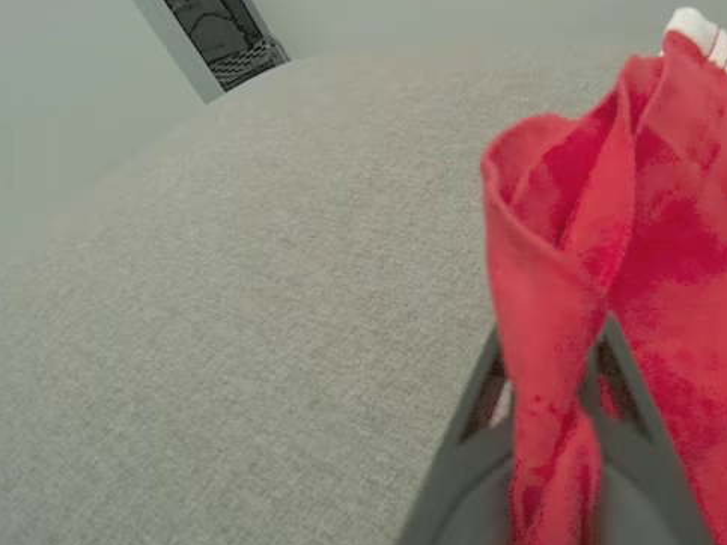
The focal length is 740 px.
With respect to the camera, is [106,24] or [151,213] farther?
[106,24]

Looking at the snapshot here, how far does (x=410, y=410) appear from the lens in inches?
9.74

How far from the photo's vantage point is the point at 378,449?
242 mm

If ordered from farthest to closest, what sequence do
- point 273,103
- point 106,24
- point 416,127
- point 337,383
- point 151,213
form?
point 106,24
point 273,103
point 151,213
point 416,127
point 337,383

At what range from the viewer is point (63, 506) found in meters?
0.301

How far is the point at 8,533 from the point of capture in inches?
12.09

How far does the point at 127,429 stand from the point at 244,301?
0.230 ft

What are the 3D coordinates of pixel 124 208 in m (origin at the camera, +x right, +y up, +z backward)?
(-0.149, 0.041, -0.519)

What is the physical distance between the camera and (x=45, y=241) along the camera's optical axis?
1.753 ft

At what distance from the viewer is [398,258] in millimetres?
321

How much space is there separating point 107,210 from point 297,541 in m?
0.359

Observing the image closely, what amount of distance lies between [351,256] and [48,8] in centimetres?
69.6

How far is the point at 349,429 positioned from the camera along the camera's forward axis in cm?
25.4

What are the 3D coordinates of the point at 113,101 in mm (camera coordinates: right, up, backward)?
(-287, 201, -954)

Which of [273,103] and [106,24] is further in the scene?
[106,24]

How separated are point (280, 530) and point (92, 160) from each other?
793 millimetres

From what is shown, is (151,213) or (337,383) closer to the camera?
(337,383)

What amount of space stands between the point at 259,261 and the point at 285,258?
0.050ft

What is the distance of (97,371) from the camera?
1.188ft

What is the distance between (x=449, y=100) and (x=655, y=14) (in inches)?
13.95

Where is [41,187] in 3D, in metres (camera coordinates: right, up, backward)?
(-0.351, 0.094, -0.918)

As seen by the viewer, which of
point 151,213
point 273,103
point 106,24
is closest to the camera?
point 151,213

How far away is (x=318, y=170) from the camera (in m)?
0.430
